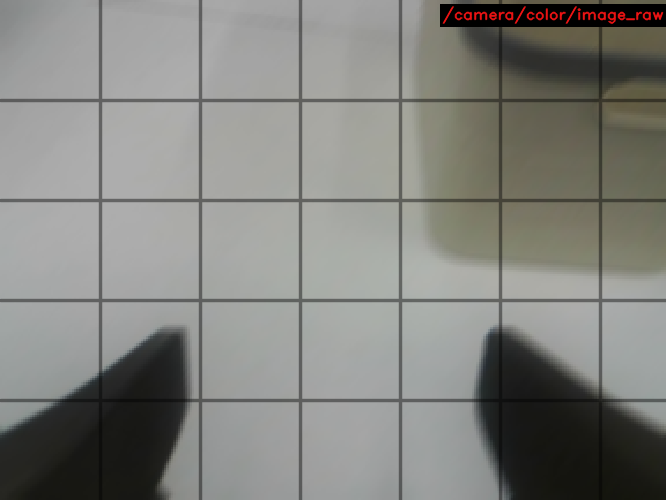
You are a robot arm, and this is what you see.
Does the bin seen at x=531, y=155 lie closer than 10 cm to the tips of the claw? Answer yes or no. no
